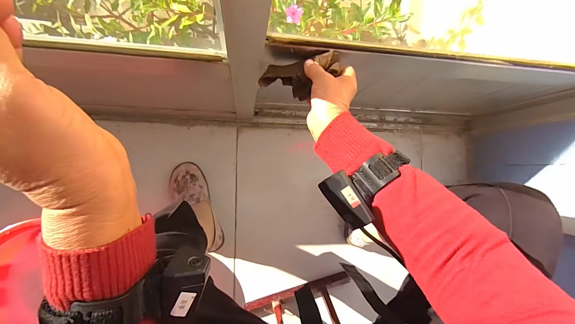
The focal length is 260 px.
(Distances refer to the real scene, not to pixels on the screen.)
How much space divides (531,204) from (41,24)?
127.5 centimetres

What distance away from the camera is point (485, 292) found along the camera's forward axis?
0.227 metres

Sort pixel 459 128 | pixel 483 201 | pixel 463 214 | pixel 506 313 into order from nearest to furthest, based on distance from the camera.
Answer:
1. pixel 506 313
2. pixel 463 214
3. pixel 483 201
4. pixel 459 128

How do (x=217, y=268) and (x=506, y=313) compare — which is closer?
(x=506, y=313)

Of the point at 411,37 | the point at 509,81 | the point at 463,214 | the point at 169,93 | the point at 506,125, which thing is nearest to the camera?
the point at 463,214

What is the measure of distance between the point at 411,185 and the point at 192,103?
51.8cm

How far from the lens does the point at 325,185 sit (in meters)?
0.310

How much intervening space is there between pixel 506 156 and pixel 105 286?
93.9 cm

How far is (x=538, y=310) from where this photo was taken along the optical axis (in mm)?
194

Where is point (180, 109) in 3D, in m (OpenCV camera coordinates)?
(-0.259, -0.128, 0.637)

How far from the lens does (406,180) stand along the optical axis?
0.298 meters

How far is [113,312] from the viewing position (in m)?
0.175

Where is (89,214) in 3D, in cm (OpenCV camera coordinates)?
(-12.0, 3.2, 16.0)

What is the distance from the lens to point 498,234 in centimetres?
26.1

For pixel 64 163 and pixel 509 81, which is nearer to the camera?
pixel 64 163

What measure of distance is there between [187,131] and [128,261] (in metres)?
0.612

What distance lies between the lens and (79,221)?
0.518 feet

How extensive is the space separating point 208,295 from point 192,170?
1.305ft

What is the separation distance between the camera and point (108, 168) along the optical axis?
0.165m

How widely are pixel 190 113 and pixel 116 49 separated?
328 mm

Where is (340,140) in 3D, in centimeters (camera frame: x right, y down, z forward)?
(6.6, -2.7, 32.9)

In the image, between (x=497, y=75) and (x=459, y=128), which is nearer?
(x=497, y=75)

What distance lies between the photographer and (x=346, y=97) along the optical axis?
0.367 metres
